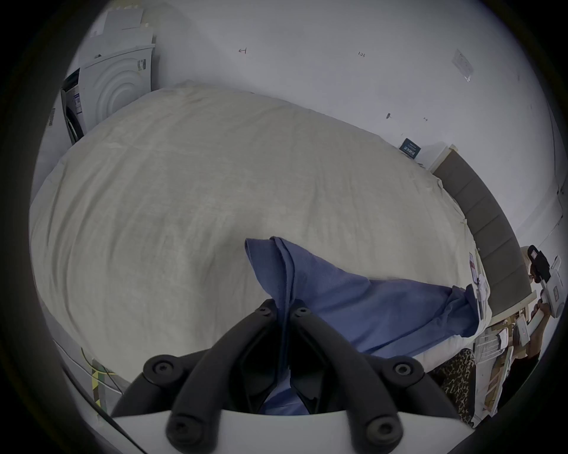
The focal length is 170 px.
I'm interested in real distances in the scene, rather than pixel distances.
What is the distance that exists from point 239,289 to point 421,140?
4.758 ft

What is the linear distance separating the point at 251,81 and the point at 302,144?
0.74 meters

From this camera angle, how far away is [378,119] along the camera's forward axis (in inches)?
32.79

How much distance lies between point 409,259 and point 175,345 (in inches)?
18.65

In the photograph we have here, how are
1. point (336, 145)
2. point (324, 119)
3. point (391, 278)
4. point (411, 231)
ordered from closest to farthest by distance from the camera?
point (391, 278), point (411, 231), point (336, 145), point (324, 119)

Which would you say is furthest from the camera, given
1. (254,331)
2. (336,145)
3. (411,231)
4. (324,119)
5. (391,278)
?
(324,119)

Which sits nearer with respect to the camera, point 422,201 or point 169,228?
point 169,228

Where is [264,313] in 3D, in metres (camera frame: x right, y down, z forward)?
(-0.012, 0.049, 0.088)

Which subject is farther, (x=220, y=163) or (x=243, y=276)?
(x=220, y=163)

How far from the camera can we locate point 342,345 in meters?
0.06

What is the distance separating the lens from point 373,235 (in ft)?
1.07

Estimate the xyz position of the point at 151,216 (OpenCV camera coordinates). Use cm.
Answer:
(-21.0, -1.8, 21.0)

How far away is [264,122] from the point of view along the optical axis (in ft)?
1.57

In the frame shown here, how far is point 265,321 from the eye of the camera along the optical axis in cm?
8.1

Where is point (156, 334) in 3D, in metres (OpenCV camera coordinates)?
(-0.154, 0.129, 0.134)

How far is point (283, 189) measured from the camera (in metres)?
0.32

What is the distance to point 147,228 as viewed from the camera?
0.20 m

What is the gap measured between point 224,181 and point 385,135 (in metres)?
1.16

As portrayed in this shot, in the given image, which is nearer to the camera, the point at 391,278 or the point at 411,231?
the point at 391,278

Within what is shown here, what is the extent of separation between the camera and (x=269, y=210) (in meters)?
0.28

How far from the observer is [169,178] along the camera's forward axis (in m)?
0.26

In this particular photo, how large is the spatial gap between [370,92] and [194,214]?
1.13m

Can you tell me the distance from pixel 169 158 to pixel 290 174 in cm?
26.7
